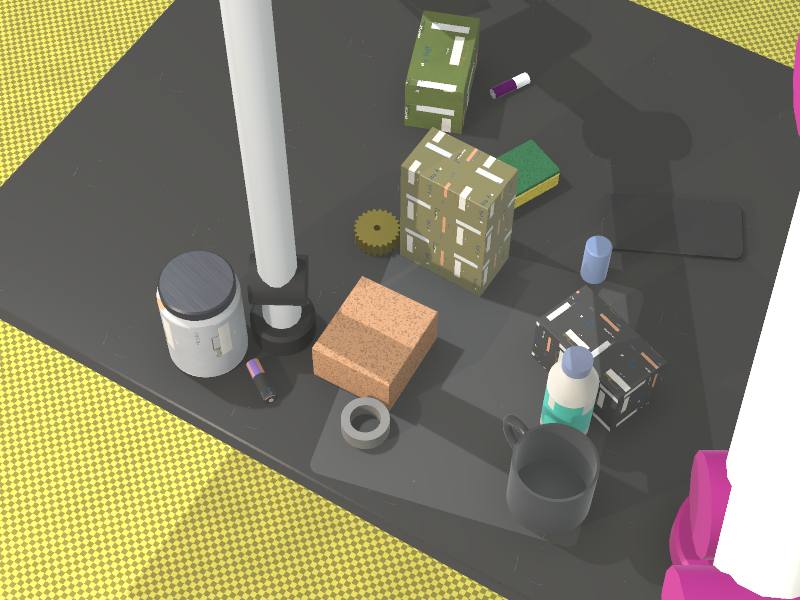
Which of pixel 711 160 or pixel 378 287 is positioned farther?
pixel 711 160

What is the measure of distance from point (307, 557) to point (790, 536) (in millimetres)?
1277

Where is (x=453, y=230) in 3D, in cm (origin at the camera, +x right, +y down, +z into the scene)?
(5.6, -7.3, 154.4)

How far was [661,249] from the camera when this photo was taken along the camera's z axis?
1.641m

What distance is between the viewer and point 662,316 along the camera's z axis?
5.258 ft

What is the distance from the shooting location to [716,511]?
1312 millimetres

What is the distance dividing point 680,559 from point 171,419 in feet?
3.435

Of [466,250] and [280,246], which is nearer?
[280,246]

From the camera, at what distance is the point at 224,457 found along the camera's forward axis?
2221mm

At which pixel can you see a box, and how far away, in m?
(456, 210), 1.513 m

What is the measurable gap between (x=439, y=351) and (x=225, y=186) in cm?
32.9

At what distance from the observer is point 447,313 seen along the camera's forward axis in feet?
5.258

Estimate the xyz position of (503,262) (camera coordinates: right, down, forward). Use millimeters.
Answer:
(115, -42, 1632)

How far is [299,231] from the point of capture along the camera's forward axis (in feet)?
5.451

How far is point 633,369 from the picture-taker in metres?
1.480

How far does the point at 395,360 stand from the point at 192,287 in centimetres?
21.9

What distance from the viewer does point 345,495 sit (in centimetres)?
148.3

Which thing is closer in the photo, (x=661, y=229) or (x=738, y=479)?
(x=738, y=479)
